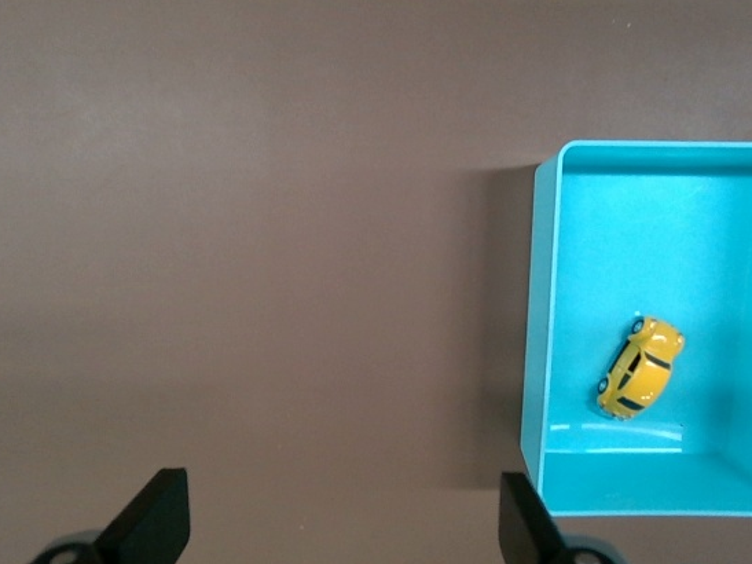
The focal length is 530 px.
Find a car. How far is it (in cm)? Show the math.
Location: (638, 374)
Endpoints: (614, 415), (667, 324)
Span in the image = sqrt((667 - 614)^2 + (415 - 324)^2) = 105 px
Real span: about 10.6 cm
Depth = focal length * real span / span in the image = 530 * 10.6 / 105 = 53.5 cm
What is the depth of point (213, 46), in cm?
49.8
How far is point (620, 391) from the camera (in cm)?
52.6
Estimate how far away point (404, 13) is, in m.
0.493
